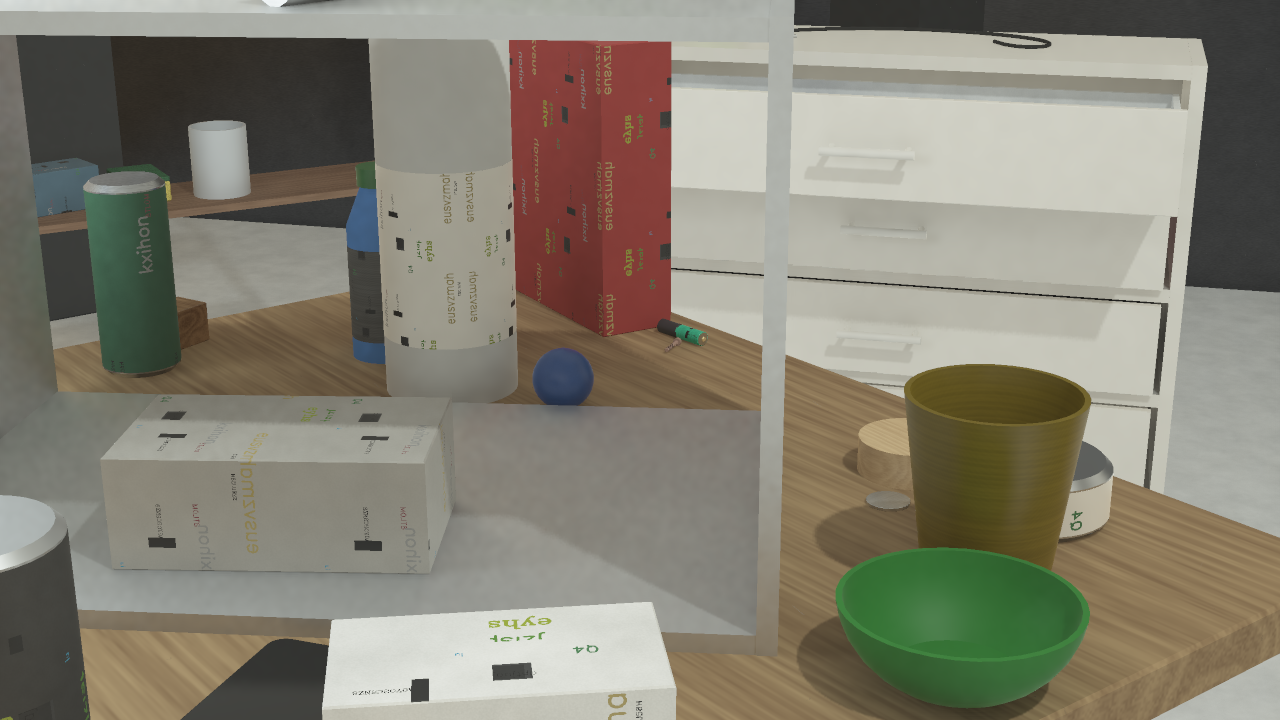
What distance separates the coin at (888,501) from the camera? -> 96.0 centimetres
Between the cup at (993,463) and the ball at (563,377), how much farther out is the latter? -> 28.0 centimetres
How far is the cup at (993,463) from the coin at (888,501)? -> 16.0 centimetres
What is the depth value of the bowl at (961,623)? -> 80.4 centimetres
I want to know how far point (175,402) is from the camera. -> 91.5 centimetres
Find the difference in distance from the camera, point (1068,235) versus point (446,208). -> 108.0 centimetres
how far away is point (520,226) from the camera in this shot -> 134.0 centimetres
Of point (1011,275) and point (128,241), is the latter farther from the camera? -> no
